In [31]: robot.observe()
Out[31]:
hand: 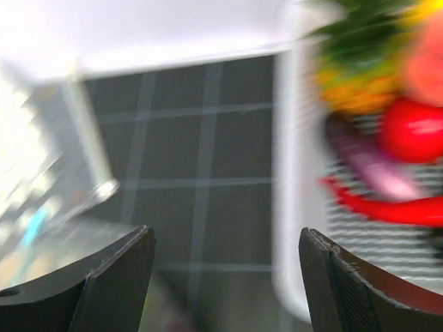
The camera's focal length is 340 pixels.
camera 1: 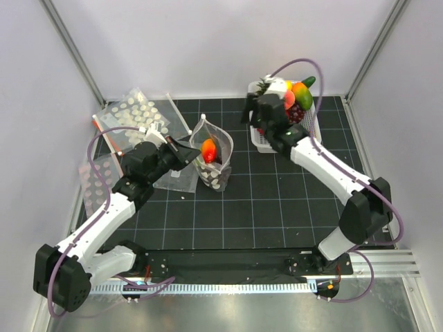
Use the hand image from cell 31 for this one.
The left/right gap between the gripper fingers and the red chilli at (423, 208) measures 18.2 centimeters to the right.
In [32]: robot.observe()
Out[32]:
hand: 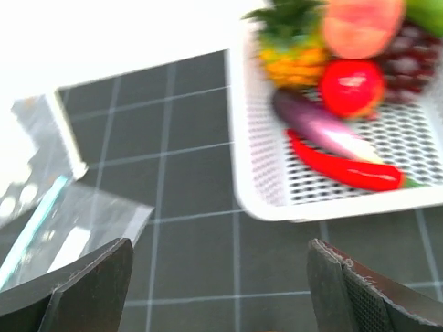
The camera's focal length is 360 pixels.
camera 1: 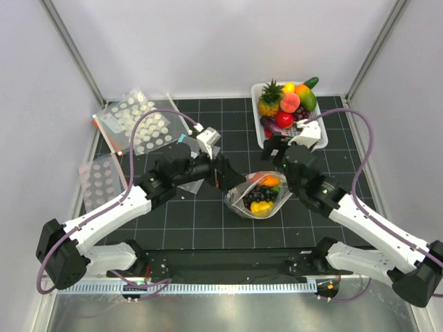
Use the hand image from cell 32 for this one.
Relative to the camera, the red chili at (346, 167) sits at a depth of 40.1 centimeters.
